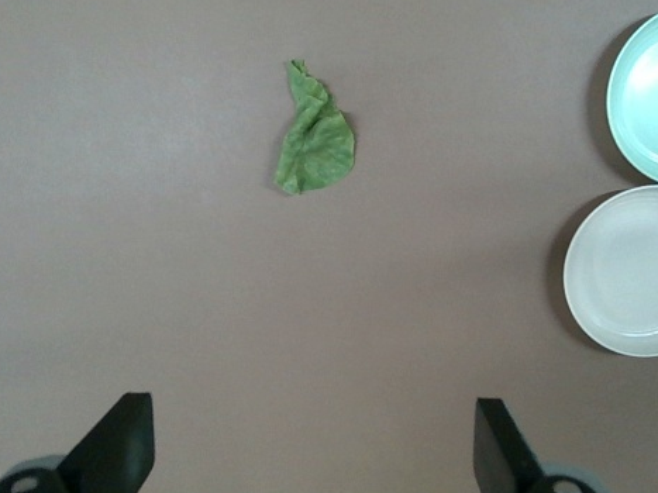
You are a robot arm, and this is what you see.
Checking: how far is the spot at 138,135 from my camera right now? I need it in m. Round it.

0.62 m

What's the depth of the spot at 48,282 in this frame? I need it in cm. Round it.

66 cm

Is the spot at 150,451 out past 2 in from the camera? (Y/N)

Y

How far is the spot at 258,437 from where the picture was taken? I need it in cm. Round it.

68 cm

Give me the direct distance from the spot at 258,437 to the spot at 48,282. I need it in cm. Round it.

31 cm

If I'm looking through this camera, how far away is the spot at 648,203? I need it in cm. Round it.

60 cm

